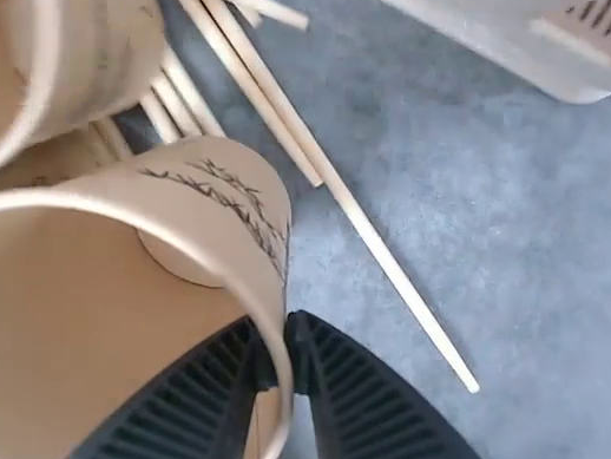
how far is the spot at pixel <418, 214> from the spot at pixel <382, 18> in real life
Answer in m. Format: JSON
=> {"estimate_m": 0.070}
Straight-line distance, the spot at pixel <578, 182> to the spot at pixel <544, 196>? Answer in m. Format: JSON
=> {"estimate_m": 0.013}
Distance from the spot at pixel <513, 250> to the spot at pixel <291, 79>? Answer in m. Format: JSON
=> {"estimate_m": 0.103}
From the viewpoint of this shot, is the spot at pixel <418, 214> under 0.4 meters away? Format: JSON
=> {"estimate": true}
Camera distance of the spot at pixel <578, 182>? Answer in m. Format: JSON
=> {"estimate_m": 0.189}
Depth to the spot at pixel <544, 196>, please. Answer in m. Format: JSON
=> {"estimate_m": 0.191}
